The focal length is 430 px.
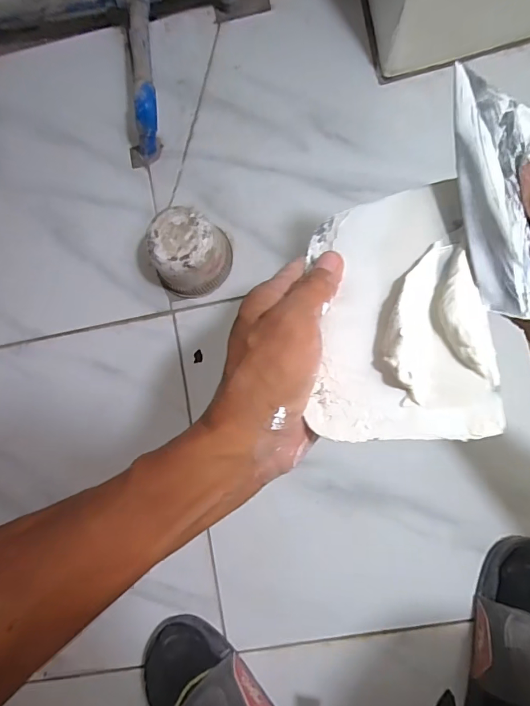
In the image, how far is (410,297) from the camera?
212 millimetres

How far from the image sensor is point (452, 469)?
47.7 centimetres

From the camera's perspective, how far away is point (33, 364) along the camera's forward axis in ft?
1.783

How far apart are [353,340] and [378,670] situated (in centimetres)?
42.7

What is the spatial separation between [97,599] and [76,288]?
1.417 feet

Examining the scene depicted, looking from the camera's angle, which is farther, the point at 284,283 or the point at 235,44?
the point at 235,44

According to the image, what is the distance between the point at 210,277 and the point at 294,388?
0.309 metres

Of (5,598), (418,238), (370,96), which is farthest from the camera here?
(370,96)

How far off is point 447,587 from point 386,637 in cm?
8.6

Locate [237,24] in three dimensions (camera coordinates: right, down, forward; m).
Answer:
(-0.034, -0.410, 0.540)

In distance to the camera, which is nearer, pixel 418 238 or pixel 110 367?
pixel 418 238

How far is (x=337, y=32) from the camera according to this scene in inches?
20.76

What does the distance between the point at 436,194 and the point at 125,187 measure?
438mm

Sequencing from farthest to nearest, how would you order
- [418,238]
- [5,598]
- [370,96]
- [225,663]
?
[370,96] → [225,663] → [418,238] → [5,598]

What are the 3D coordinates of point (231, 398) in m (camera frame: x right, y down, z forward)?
(-0.016, 0.022, 0.210)

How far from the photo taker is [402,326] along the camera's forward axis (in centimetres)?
20.3

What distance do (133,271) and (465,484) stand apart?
18.27 inches

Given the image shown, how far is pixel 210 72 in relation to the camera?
0.543 m

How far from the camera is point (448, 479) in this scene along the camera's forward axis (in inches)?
18.72

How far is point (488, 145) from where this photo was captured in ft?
0.779

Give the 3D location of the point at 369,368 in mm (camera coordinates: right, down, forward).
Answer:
(52, 8, 214)

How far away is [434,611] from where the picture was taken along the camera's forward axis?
460 millimetres

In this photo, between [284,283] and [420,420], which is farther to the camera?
[284,283]
